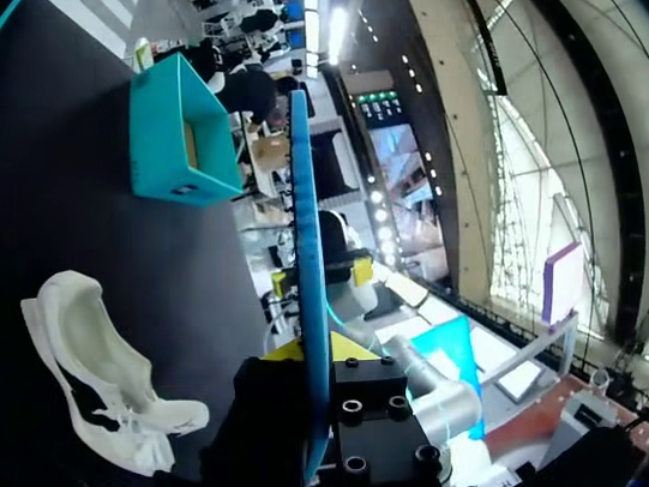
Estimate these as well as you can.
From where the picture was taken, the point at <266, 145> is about 202.2cm away.
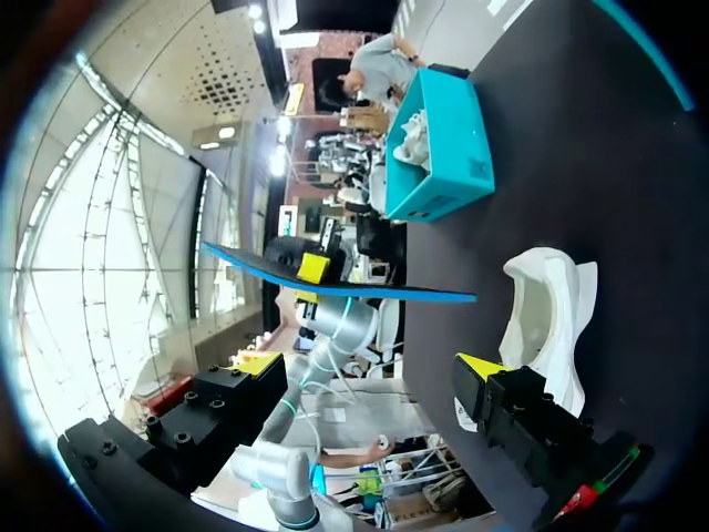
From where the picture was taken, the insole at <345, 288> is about 19.3cm away.
